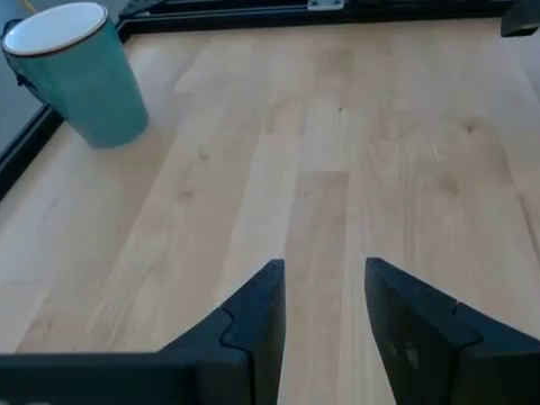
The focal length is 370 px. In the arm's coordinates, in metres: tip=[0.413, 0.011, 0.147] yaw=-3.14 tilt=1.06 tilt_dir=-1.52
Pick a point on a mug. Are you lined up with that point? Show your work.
Mug: at (62, 45)
Spot straight below the gripper: (328, 394)
Offset right in the image ≈ -0.201 m
Offset up in the image ≈ 0.239 m
Image right, in the arm's axes = (cos(yaw), sin(yaw)) = (cos(-3.14), sin(-3.14)) = (-1.000, -0.002)
Image up, in the arm's axes = (-sin(yaw), cos(yaw)) = (0.002, -1.000)
Move = offset right × image right + offset up × image up = -0.201 × (-1.000, -0.002) + 0.239 × (0.002, -1.000) = (0.201, -0.239) m
Goal = tip + move = (0.413, 0.011) + (0.201, -0.239) = (0.614, -0.228) m
Distance to move = √(0.201² + (-0.239)²) = 0.312 m
Lined up (within 0.02 m)? 0.312 ≥ 0.02, so no
